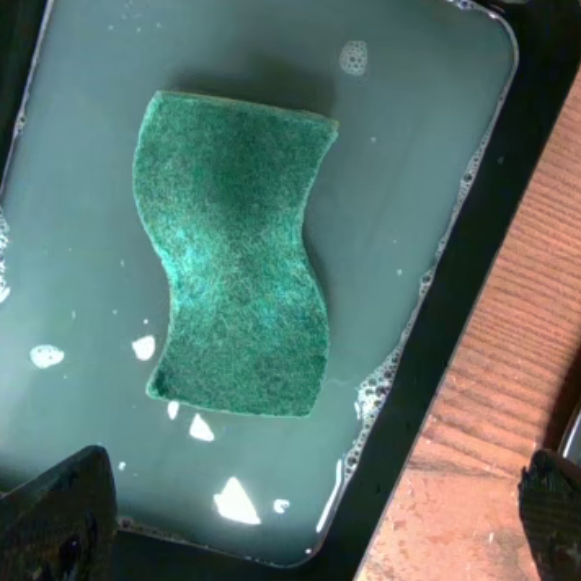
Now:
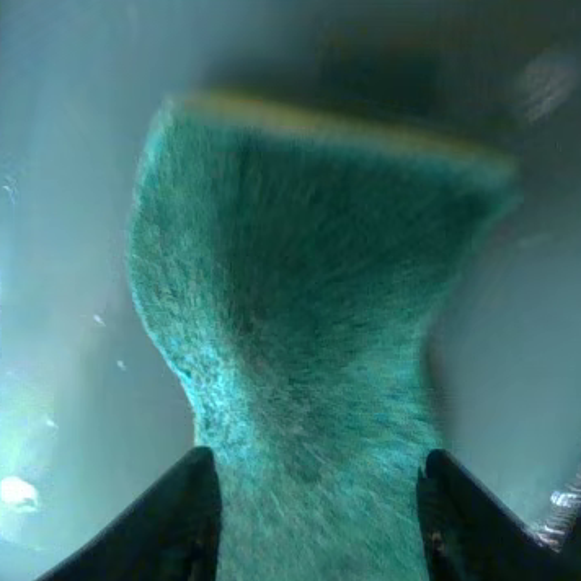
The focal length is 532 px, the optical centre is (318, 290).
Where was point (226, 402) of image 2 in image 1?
[191, 268]
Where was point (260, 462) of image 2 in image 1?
[213, 300]
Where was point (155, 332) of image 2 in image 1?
[149, 224]
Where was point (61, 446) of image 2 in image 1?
[73, 329]
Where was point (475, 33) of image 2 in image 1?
[316, 60]
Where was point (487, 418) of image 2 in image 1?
[348, 283]
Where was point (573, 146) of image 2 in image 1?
[374, 117]
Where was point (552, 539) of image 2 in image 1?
[396, 362]
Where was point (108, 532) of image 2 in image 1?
on the gripper
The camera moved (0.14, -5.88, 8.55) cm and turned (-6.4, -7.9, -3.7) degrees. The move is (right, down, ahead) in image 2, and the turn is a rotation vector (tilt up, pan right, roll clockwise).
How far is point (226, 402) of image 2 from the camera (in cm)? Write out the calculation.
Match in image 1: (191, 268)
Lens distortion: small
Without the rotation = (191, 268) rotated by (6.4, 7.9, 3.7) degrees = (269, 203)
Shift in y = 203 − 402 = -199 px
Pixels from centre = 203 − 290 = -87 px
Depth = (focal length × move down − pixels from centre × move ahead) ÷ shift = (532 × (-5.88) − (-87) × 8.55) ÷ (-199) = (-3128.16 − (-743.85)) ÷ (-199) = -2384.31 ÷ (-199) = 12.0 cm
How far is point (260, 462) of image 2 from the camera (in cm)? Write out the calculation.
Match in image 1: (213, 300)
Lens distortion: small
Without the rotation = (213, 300) rotated by (6.4, 7.9, 3.7) degrees = (289, 236)
Shift in y = 236 − 462 = -226 px
Pixels from centre = 236 − 290 = -54 px
Depth = (focal length × move down − pixels from centre × move ahead) ÷ shift = (532 × (-5.88) − (-54) × 8.55) ÷ (-226) = (-3128.16 − (-461.7)) ÷ (-226) = -2666.46 ÷ (-226) = 11.8 cm
